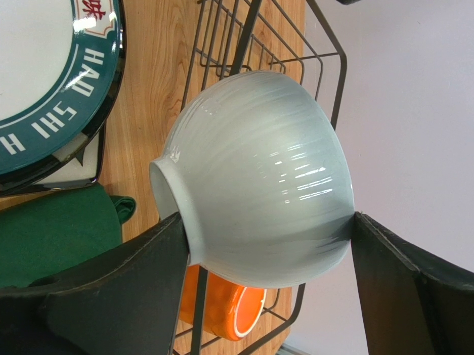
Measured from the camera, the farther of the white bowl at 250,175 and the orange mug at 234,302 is the orange mug.
